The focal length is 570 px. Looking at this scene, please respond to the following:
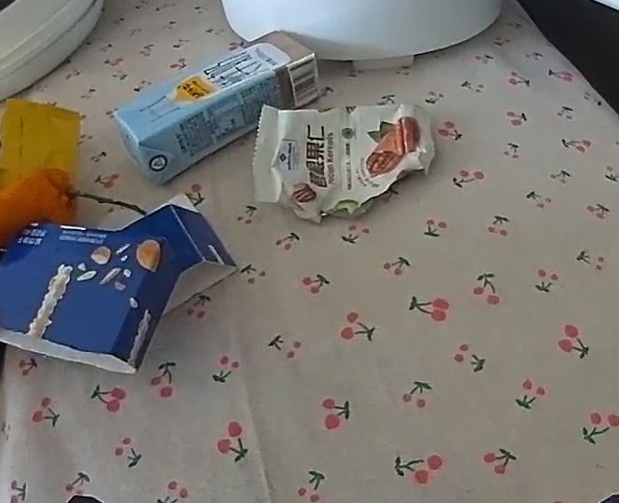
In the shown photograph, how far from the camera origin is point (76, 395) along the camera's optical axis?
0.25 m

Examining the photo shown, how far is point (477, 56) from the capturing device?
0.38 metres

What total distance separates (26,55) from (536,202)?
0.39 metres

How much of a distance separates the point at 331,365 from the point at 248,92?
0.17 metres

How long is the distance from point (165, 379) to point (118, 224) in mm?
110

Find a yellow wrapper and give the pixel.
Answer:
[34, 138]

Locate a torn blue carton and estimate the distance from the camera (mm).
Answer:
(100, 287), 233 mm

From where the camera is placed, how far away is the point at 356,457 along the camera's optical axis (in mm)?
215

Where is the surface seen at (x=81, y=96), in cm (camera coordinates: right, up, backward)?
(-17.8, 12.5, -41.5)

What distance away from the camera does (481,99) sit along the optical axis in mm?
347

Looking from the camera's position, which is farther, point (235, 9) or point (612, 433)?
point (235, 9)

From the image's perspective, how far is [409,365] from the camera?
238mm

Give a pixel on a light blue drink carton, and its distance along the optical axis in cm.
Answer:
[211, 105], 31.7 cm

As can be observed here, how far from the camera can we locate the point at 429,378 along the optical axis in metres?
0.23

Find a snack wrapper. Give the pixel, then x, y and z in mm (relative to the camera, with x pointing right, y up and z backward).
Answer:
(342, 156), at (18, 53, -317)

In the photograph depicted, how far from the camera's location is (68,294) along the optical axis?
23.4 cm

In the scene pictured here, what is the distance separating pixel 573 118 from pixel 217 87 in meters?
0.22

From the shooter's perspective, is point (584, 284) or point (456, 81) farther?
point (456, 81)

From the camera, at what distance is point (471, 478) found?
202 millimetres

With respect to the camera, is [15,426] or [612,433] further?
[15,426]

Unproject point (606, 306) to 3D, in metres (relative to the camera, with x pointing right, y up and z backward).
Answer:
(0.138, -0.023, -0.241)
